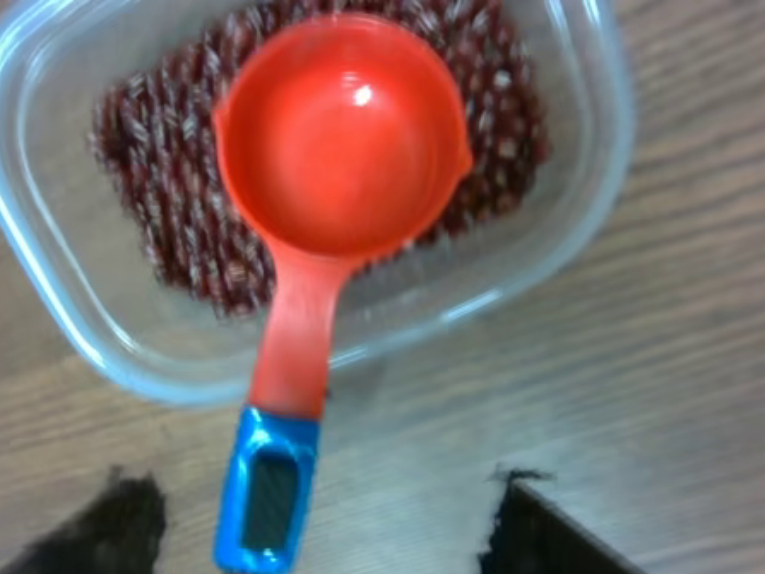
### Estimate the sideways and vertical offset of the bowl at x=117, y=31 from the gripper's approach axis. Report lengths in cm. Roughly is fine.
left 8 cm, up 8 cm

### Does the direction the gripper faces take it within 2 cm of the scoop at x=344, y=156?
nope

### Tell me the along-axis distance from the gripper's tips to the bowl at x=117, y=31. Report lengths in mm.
156 mm

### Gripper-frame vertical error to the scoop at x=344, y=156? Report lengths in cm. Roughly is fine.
up 4 cm

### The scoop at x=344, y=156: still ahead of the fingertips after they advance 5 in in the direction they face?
nope

